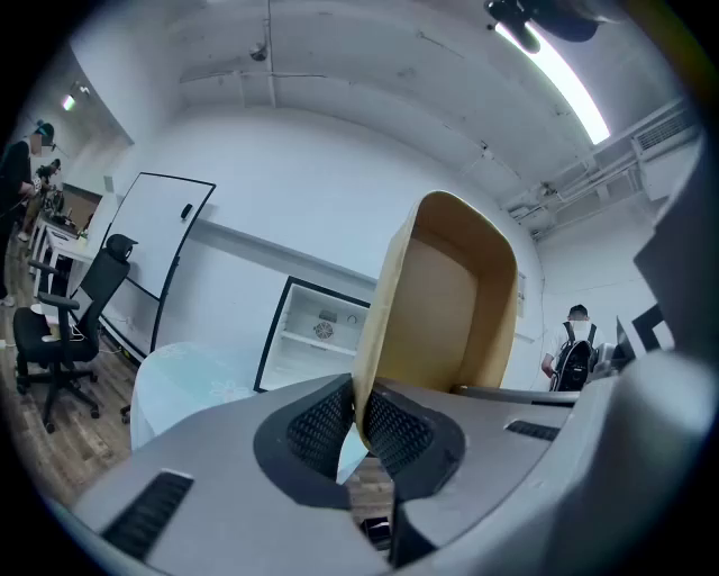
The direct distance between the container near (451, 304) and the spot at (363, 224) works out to 1.208 metres.
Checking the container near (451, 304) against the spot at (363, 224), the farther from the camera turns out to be the spot at (363, 224).
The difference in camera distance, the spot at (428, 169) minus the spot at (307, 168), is 0.306 metres.
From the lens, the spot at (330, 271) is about 1.255 metres away.
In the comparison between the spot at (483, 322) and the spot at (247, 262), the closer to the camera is the spot at (483, 322).
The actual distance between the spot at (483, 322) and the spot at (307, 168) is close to 1.591 metres.
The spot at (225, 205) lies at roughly 1.017 metres from the camera.
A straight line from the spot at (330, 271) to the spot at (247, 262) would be 0.644 metres long.
